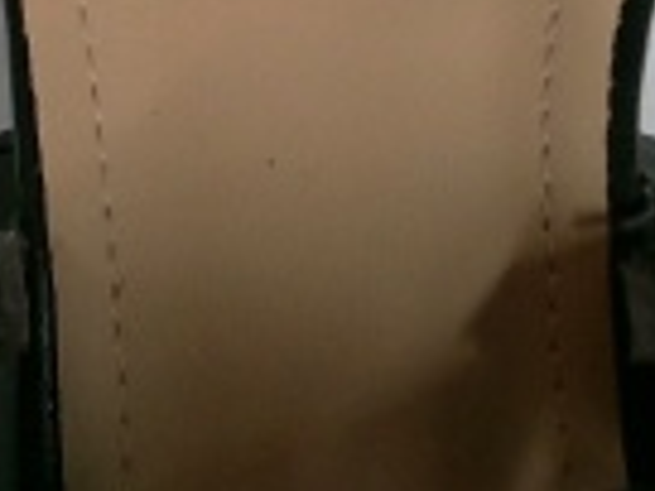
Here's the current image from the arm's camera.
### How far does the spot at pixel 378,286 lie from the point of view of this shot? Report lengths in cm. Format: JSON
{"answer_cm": 7.5}

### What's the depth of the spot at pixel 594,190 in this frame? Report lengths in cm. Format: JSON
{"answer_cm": 7.7}

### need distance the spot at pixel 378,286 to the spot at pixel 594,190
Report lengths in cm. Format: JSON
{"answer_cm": 1.7}

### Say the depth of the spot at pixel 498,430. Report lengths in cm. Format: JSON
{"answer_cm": 7.9}

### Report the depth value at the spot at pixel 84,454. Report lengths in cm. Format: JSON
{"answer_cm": 7.3}

